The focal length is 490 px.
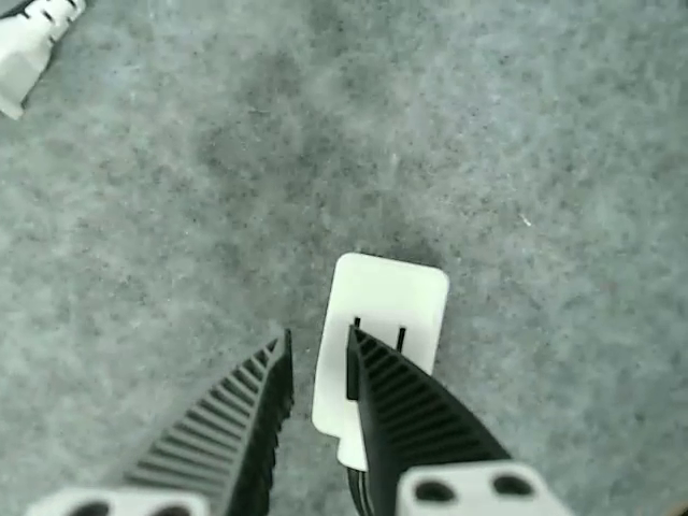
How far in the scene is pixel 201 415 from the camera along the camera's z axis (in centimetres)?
9.2

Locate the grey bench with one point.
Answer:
[516, 129]

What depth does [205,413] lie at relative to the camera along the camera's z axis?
0.303ft

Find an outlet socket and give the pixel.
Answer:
[388,296]
